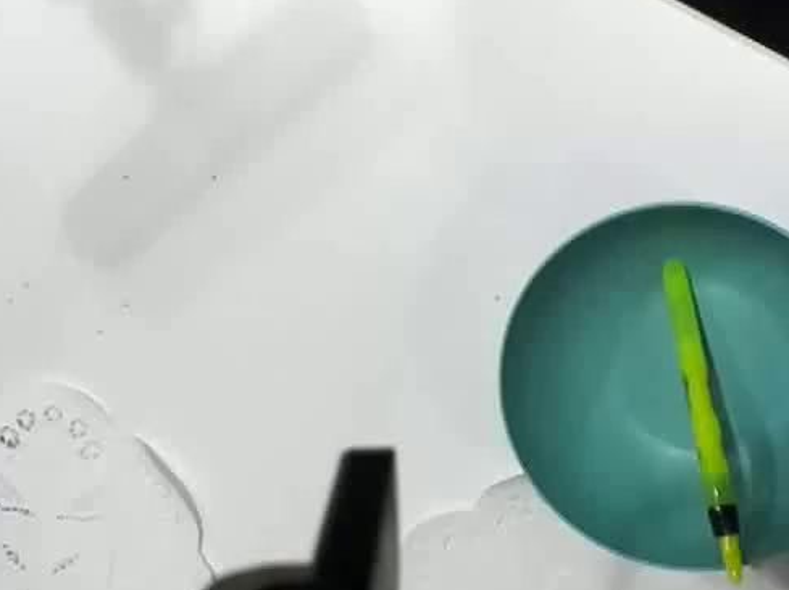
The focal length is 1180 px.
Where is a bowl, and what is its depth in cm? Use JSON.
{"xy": [578, 389], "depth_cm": 60.6}
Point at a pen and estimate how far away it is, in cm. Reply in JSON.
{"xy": [696, 389], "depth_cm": 57.0}
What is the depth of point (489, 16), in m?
0.587
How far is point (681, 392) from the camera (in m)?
0.599
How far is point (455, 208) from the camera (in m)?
0.611
